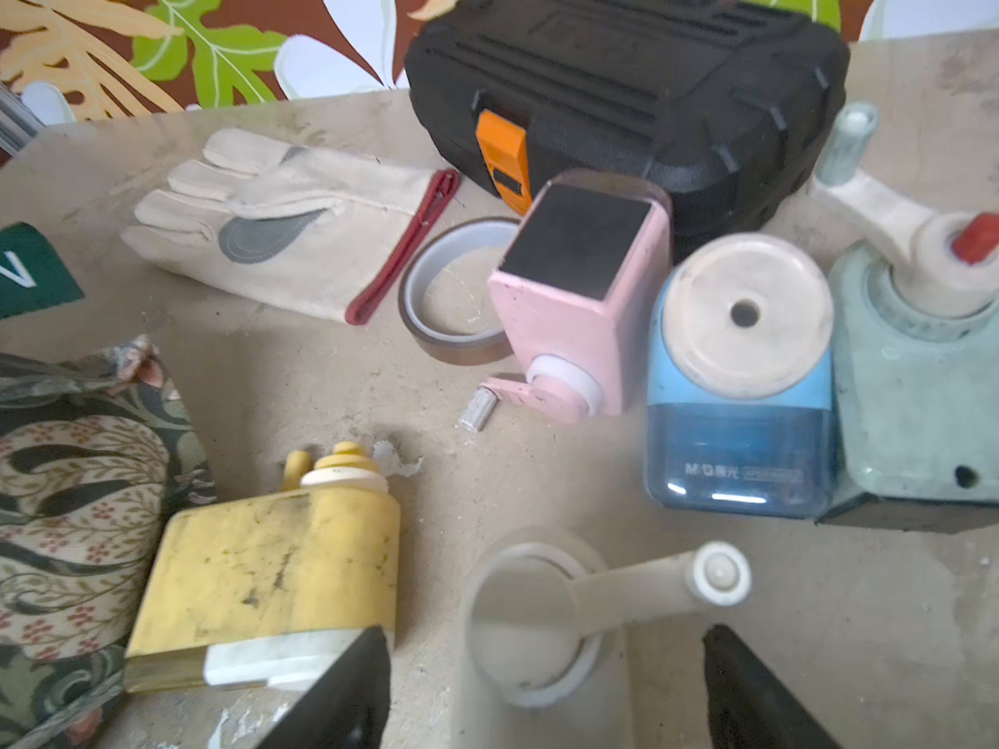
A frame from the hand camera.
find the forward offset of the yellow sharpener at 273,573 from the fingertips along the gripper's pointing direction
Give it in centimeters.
That'd be 5 centimetres.
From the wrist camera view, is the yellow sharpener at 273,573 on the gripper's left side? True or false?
True.
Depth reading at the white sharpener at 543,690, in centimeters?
11 centimetres.
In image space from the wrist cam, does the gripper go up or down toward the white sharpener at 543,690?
Down, in the camera frame.
